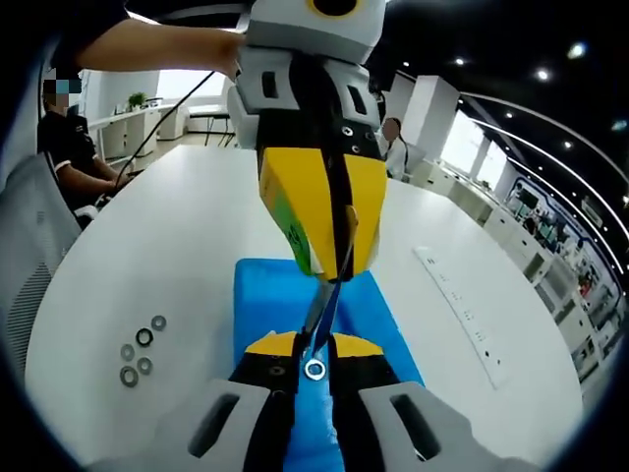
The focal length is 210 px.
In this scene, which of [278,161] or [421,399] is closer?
[421,399]

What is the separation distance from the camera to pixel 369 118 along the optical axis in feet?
0.293

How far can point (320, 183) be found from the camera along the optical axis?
0.234ft

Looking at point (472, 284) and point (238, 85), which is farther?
point (472, 284)

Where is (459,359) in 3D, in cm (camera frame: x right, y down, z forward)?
(17.9, 14.8, 18.1)

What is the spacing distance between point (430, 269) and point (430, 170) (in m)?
3.435

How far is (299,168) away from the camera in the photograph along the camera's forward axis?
6.9 centimetres

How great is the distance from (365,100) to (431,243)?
0.396 m

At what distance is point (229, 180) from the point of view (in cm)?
39.0

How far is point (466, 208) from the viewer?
2.474 metres

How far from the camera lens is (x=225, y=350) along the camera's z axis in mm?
144

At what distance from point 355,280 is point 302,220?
0.147 m

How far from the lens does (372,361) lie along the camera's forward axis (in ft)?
0.249

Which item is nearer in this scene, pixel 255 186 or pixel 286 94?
pixel 286 94

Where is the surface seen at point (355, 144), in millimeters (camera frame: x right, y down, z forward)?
(17, -42, 81)

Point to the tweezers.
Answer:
[329,295]

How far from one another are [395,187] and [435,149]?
12.850ft

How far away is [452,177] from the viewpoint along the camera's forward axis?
236.1 cm
